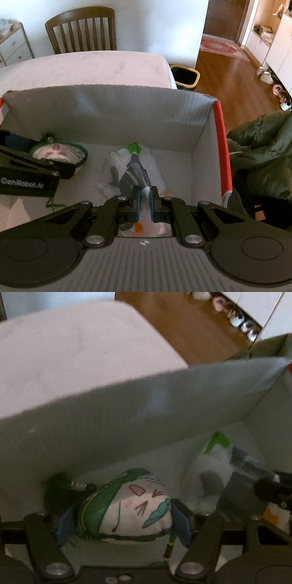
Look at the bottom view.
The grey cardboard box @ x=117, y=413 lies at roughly 14.2 centimetres from the camera.
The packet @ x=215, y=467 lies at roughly 18.0 centimetres from the camera.
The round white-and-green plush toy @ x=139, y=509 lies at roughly 12.6 centimetres from the camera.
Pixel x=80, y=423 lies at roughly 13.4 centimetres from the camera.
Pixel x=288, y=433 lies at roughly 19.8 centimetres from the camera.
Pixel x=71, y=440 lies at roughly 14.3 centimetres from the camera.
